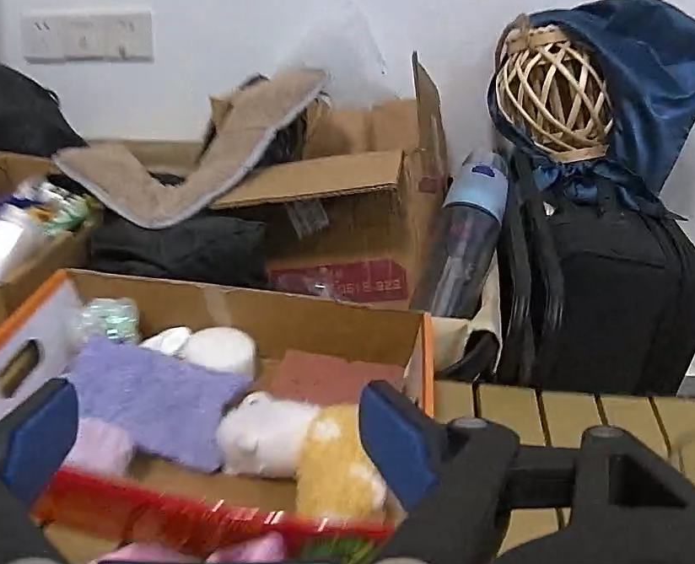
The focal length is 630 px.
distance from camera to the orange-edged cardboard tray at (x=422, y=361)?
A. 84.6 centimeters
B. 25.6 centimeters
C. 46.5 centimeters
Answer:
C
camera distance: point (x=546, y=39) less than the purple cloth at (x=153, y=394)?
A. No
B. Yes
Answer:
A
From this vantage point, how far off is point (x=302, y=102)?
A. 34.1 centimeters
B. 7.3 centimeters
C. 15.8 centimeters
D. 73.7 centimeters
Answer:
D
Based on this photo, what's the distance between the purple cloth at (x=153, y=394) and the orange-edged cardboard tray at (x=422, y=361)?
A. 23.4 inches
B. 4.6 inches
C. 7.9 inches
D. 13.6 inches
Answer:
C
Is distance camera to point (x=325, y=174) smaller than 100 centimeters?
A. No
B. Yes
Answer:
B
